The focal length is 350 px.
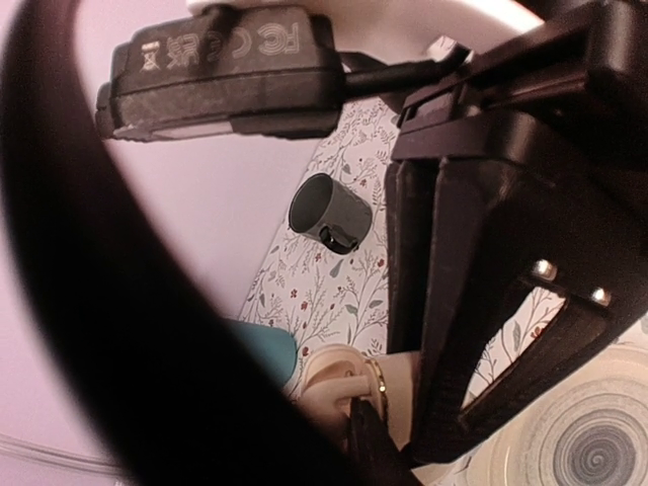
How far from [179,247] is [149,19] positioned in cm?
41.3

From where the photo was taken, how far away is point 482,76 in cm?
6.3

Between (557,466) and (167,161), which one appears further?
(167,161)

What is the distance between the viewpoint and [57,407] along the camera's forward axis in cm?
49.0

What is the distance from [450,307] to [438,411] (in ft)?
0.10

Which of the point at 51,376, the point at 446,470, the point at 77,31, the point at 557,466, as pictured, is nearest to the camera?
the point at 557,466

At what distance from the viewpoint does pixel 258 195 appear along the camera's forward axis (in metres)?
0.65

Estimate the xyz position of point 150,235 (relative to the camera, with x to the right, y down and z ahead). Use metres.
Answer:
(-0.298, -0.005, 0.553)

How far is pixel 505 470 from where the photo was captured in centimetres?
22.1

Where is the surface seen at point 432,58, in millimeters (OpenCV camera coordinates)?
(28, -45, 75)

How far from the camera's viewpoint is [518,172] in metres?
0.05

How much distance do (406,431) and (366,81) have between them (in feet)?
0.29

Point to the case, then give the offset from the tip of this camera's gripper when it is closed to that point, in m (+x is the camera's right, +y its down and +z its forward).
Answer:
(400, 389), offset (0.020, -0.012, -0.011)

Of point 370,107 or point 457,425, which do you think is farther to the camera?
point 370,107

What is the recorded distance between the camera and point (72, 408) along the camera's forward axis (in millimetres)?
509

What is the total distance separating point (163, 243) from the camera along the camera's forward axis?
0.57 m

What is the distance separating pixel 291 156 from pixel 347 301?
334 mm

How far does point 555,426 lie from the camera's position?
20.9 centimetres
